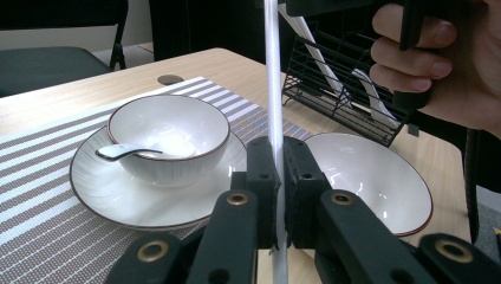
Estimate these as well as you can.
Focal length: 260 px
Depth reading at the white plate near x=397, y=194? 23.4 cm.
